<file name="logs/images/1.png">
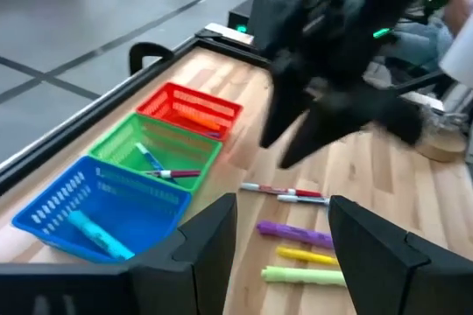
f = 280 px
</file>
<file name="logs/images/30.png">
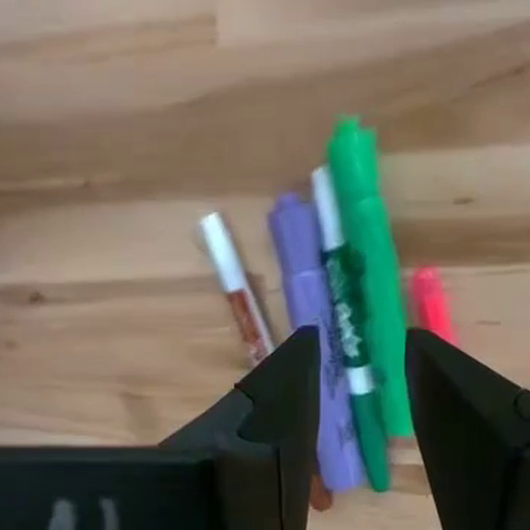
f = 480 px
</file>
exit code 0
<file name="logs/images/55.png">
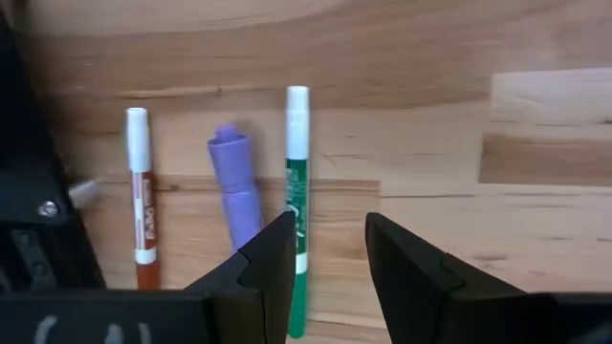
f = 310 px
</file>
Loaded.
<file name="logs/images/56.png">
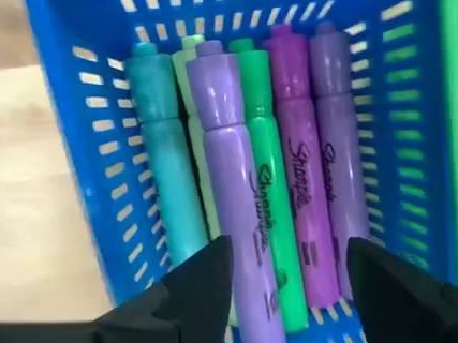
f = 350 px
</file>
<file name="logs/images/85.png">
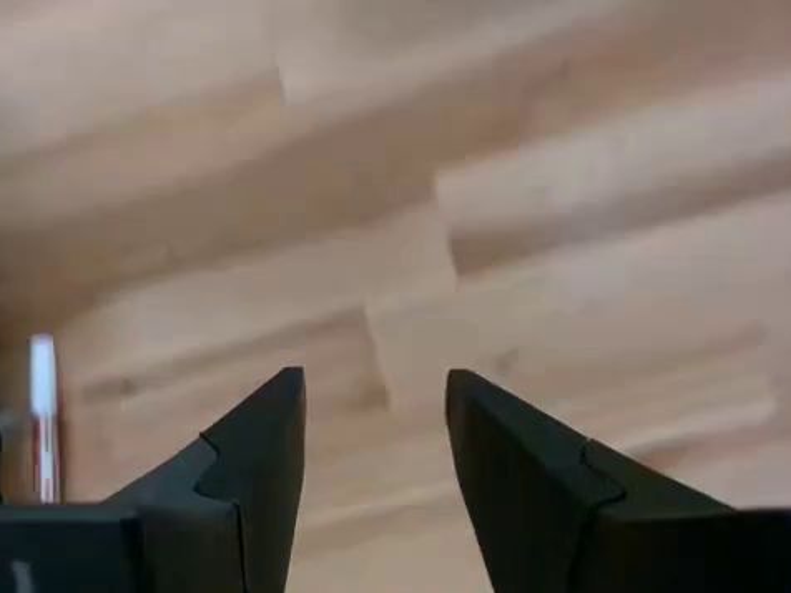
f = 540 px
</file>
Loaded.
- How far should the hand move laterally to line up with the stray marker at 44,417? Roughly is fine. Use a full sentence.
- The side-to-side move that centers the gripper on the stray marker at 44,417 is 14 cm to the left.
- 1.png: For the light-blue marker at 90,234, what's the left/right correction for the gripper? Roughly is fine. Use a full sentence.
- Relative to the jaws, the side-to-side position of the light-blue marker at 90,234 is 22 cm to the left.
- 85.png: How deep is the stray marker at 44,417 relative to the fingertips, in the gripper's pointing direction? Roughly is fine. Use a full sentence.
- Measured along the approach axis, the fingertips are short of the stray marker at 44,417 by 11 cm.
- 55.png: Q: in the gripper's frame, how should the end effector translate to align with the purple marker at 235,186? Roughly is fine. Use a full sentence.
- To face the purple marker at 235,186 head-on, the hand should translate 4 cm to the left and 0 cm up.
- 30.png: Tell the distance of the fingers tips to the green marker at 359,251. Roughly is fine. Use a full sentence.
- The separation between the fingertips and the green marker at 359,251 measures 7 cm.
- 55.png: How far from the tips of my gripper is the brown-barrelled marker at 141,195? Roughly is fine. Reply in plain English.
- Straight-line range from the fingertips to the brown-barrelled marker at 141,195: 11 cm.
